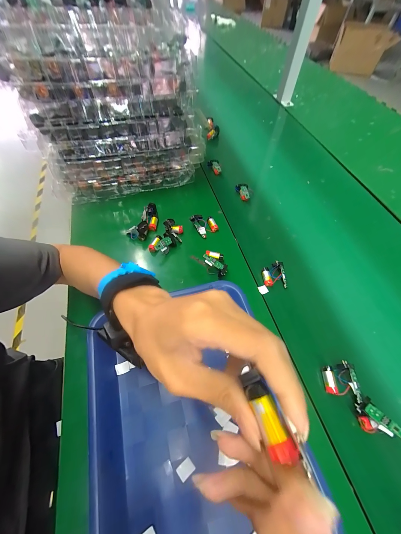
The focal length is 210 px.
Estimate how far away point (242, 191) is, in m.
0.532
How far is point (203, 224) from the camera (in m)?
0.450
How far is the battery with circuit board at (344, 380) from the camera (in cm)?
32.1
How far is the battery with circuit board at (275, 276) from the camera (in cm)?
41.0
